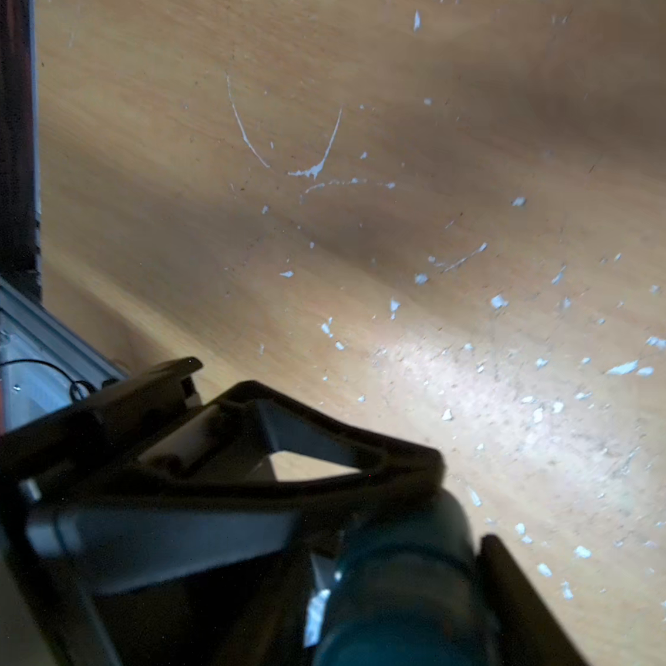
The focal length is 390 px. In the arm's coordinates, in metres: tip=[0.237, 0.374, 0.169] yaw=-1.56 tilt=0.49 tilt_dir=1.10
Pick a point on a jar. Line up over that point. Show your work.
Jar: at (400, 601)
Going straight down, the gripper lands at: (502, 363)
Error right in the picture: about 0.012 m (measured in the arm's xy plane; from this camera angle, the point appears left of the landing spot)
Error up in the picture: about 0.014 m (measured in the arm's xy plane; from this camera angle, the point appears below the landing spot)
Picture right, in the arm's axes = (cos(yaw), sin(yaw)) = (cos(-1.56), sin(-1.56)) = (0.011, -1.000)
Picture up, in the arm's axes = (-sin(yaw), cos(yaw)) = (1.000, 0.011)
Move = error right * picture right + error up * picture up = 0.012 * (0.011, -1.000) + 0.014 * (1.000, 0.011) = (0.014, -0.012) m
Target = tip + move = (0.237, 0.374) + (0.014, -0.012) = (0.251, 0.362) m
Distance to move = sqrt(0.014^2 + (-0.012)^2) = 0.018 m
Lined up before moving (within 0.02 m)? 0.018 < 0.02, so yes
